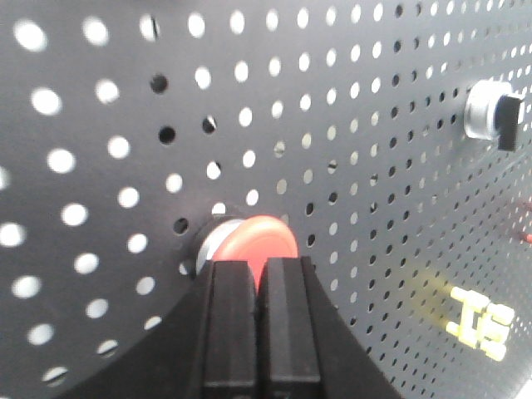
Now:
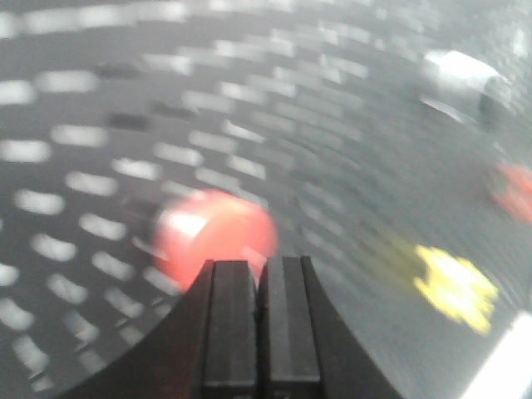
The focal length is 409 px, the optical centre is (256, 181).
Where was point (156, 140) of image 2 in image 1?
[196, 154]
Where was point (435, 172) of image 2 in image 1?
[471, 206]
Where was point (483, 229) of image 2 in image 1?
[513, 270]
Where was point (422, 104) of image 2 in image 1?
[461, 133]
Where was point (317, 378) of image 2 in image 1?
on the gripper
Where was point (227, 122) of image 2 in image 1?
[270, 139]
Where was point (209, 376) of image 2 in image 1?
on the gripper
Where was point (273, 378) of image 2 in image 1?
on the gripper
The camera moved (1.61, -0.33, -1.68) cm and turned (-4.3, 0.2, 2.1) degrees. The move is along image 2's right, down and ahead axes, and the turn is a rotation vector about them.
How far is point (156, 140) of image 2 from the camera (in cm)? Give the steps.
In image 1: (196, 154)
Lens distortion: small
Without the rotation = (196, 154) rotated by (4.3, -0.2, -2.1) degrees = (193, 125)
Disparity in x = 193 - 156 = 37 px
Pixels from centre = 193 - 256 = -63 px
Depth = (focal length · move right - pixels from centre · move ahead) / disparity = (409 · 1.61 - (-63) · (-1.68)) / 37 = (658.49 - 105.84) / 37 = 552.65 / 37 = 14.9 cm
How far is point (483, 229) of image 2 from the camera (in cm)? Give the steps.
In image 1: (513, 270)
Lens distortion: small
Without the rotation = (513, 270) rotated by (4.3, -0.2, -2.1) degrees = (510, 229)
Disparity in x = 510 - 483 = 27 px
Pixels from centre = 510 - 256 = 254 px
Depth = (focal length · move right - pixels from centre · move ahead) / disparity = (409 · 1.61 - 254 · (-1.68)) / 27 = (658.49 - (-426.72)) / 27 = 1085.21 / 27 = 40.2 cm
